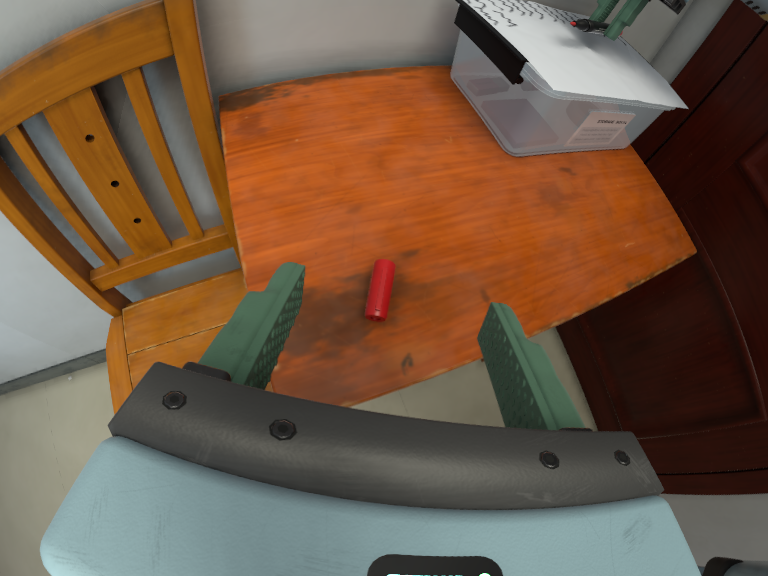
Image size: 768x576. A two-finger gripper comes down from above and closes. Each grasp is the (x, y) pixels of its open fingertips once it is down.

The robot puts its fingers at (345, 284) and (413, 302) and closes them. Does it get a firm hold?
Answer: Yes

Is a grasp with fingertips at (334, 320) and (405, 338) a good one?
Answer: No

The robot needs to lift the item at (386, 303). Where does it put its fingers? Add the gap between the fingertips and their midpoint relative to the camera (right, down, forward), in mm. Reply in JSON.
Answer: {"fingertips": [[354, 287], [404, 298]], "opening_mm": 40, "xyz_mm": [-3, 4, 286]}

